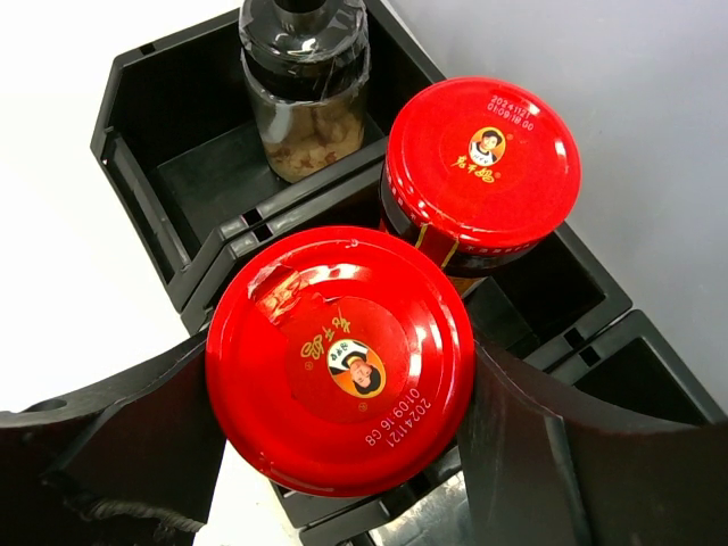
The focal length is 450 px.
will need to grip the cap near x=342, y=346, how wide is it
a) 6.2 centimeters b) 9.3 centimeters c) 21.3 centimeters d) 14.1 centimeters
a

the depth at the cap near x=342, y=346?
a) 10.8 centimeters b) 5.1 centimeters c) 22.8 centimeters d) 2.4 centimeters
a

